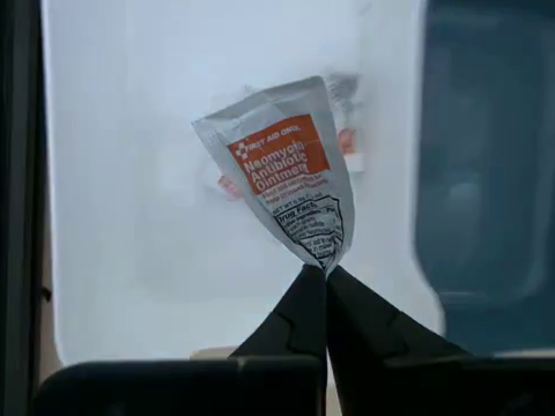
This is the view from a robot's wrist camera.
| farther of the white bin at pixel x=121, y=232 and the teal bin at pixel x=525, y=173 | The teal bin. |
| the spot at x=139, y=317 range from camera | 191 millimetres. |
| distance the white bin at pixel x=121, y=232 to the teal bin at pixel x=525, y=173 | 238 millimetres. |
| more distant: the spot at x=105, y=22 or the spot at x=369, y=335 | The spot at x=105, y=22. |
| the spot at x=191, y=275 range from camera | 193 millimetres. |
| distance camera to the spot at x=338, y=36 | 197 millimetres. |
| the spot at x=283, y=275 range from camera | 203 millimetres. |
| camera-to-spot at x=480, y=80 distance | 217 millimetres. |
